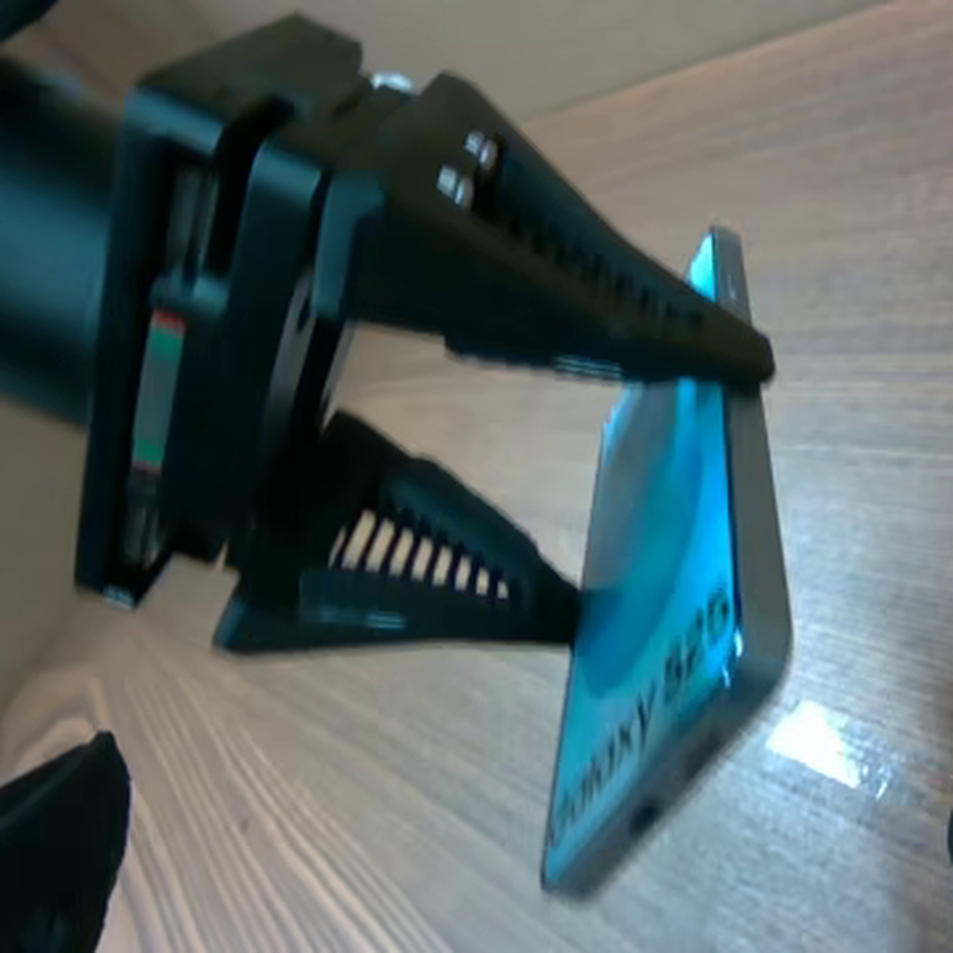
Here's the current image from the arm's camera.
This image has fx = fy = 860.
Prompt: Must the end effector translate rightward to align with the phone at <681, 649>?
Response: yes

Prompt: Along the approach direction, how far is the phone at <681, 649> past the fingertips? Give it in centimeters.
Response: 2.5 centimeters more.

